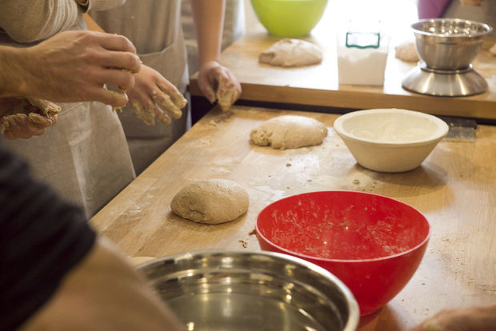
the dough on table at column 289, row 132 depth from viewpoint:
179 centimetres
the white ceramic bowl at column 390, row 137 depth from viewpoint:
174 centimetres
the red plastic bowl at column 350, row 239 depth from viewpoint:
139 centimetres
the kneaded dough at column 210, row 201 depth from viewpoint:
149 centimetres
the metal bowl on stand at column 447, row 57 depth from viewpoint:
190 centimetres
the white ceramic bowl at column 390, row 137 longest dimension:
22 centimetres
